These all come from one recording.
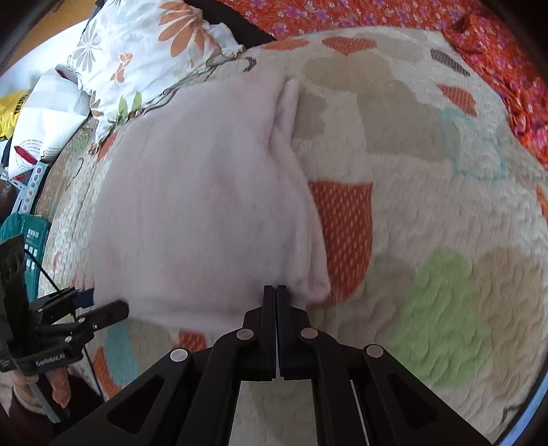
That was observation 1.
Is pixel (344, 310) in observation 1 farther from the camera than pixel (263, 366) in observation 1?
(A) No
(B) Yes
B
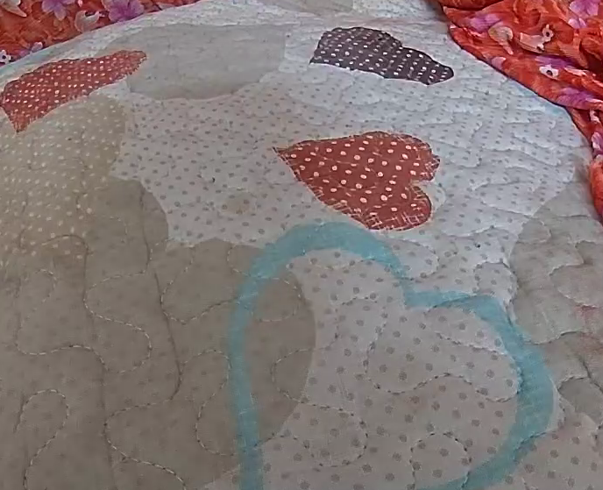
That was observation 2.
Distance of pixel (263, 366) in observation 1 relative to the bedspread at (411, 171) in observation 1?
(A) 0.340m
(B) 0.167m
B
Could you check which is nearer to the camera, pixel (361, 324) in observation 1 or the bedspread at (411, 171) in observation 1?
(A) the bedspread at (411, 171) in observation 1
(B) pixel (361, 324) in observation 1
B
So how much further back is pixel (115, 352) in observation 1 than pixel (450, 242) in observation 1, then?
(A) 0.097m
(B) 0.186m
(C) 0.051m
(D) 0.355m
C
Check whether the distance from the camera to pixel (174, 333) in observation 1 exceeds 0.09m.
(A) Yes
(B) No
A
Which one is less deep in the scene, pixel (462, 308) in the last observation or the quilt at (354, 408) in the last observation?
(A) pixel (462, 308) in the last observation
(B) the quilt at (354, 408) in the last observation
B
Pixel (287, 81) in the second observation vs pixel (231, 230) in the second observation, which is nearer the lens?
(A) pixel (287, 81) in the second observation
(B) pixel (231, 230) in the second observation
B
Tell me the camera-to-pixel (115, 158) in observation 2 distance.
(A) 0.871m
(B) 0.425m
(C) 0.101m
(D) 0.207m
D
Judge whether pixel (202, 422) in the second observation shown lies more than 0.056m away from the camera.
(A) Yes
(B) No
A
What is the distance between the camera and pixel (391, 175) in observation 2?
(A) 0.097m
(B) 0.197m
B
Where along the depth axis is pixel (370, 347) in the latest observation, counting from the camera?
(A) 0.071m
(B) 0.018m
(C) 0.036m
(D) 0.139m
D
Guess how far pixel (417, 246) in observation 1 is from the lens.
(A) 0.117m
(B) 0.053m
A
